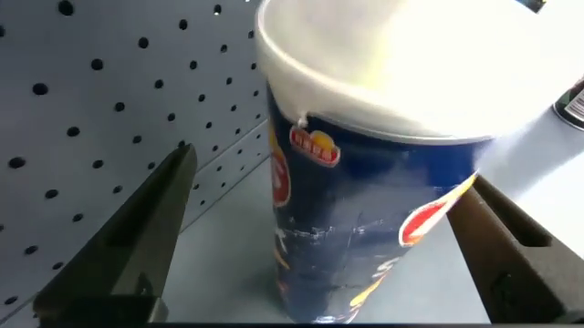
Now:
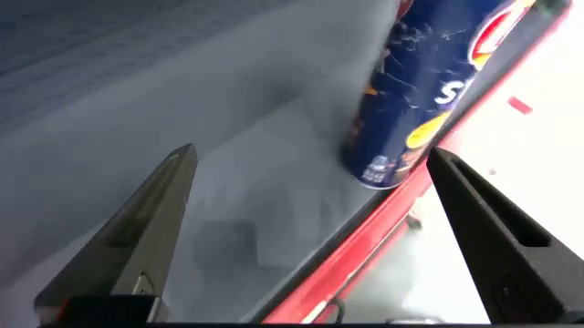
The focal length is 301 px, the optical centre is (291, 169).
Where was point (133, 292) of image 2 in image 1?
on the gripper
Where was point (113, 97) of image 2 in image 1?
out of view
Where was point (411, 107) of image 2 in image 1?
moved
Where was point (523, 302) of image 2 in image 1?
on the gripper
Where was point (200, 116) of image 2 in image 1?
out of view
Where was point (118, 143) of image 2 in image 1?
out of view
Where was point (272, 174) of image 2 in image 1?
out of view
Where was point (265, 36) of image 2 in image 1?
[229, 239]
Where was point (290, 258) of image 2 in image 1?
out of view
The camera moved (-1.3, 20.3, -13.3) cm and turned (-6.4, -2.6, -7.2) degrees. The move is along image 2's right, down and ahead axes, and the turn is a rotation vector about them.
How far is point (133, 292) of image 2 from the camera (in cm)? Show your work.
Match in image 1: it moves with the camera, so can't triangulate
Estimated depth ≈ 7.5 cm
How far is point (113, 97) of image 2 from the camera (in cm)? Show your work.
Match in image 1: out of view, so can't triangulate
Estimated depth ≈ 33.3 cm
